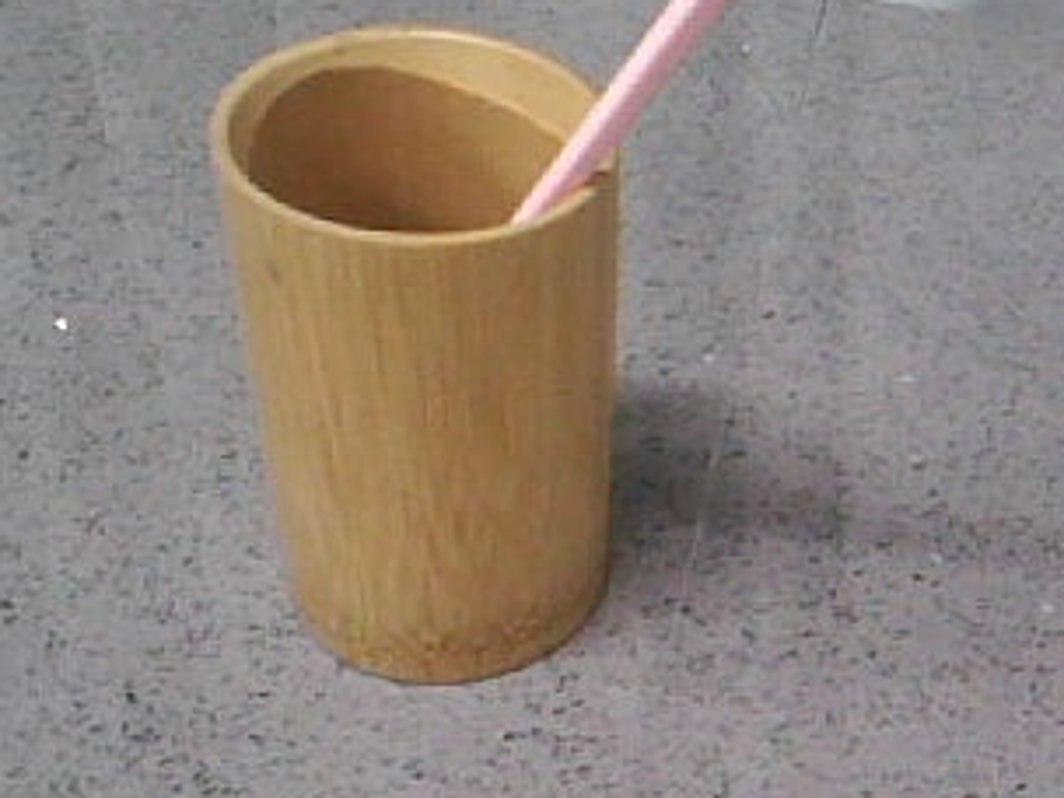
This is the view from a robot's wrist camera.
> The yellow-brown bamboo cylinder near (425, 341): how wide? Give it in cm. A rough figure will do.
about 7 centimetres
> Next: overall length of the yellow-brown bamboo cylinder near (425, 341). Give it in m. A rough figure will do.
about 0.15 metres
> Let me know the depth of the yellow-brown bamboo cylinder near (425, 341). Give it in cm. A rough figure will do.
about 33 centimetres
